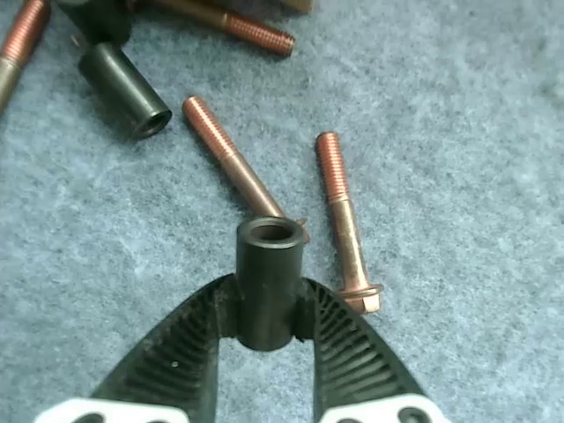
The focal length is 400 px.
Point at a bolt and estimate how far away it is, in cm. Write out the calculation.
Pixel: (361, 294)
Edge pixels: (317, 140), (368, 312)
Span in pixels = √((368 − 317)² + (312 − 140)²) = 179 px
Actual span ≈ 7.2 cm
Depth = focal length × actual span ÷ span in pixels = 400 × 7.2 ÷ 179 = 16.1 cm
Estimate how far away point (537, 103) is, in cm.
18.0
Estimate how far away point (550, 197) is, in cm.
17.9
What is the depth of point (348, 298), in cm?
15.3
